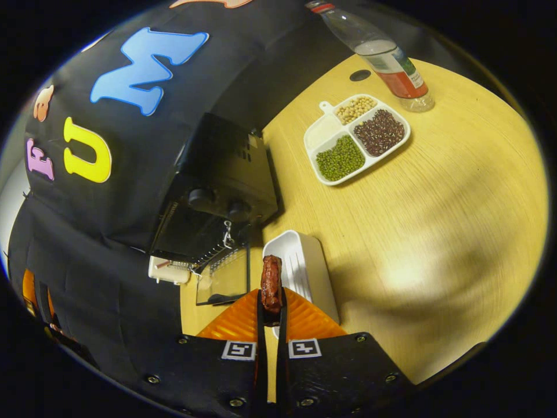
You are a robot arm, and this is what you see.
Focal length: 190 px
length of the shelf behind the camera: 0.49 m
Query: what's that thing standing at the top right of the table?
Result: it's a clear plastic bottle with a red label and a red cap.
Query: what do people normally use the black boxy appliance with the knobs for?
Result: it's normally used for baking, toasting or heating up food.
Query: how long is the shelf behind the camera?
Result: the shelf behind the camera is 0.49 m long.
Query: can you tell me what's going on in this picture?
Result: a gripper is holding a reddish-brown, sausage-like item over a wooden table, with a black oven, a divided dish of beans and grains and some colorful letters on a dark backdrop around it.
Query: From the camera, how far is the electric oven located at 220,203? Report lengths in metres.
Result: approximately 0.262m
